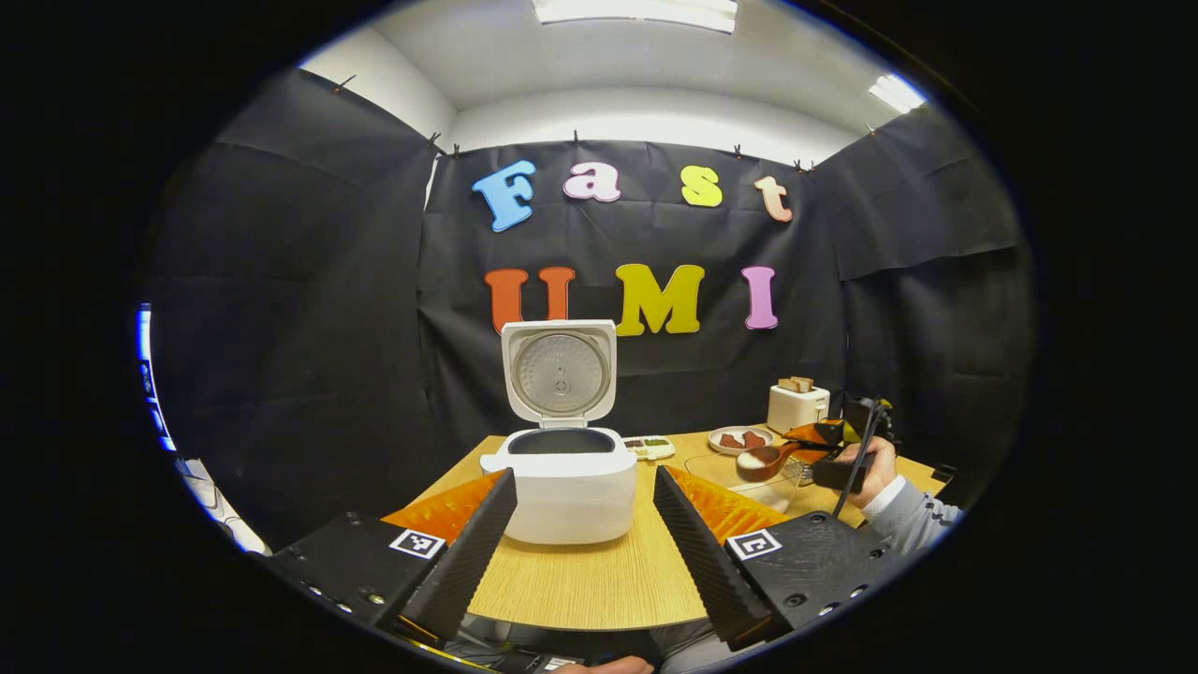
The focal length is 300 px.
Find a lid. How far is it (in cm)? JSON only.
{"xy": [559, 352], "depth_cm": 58.3}
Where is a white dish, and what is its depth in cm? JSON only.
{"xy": [734, 432], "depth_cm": 79.5}
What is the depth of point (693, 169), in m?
1.00
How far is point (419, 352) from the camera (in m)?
0.94
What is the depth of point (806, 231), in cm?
99.6
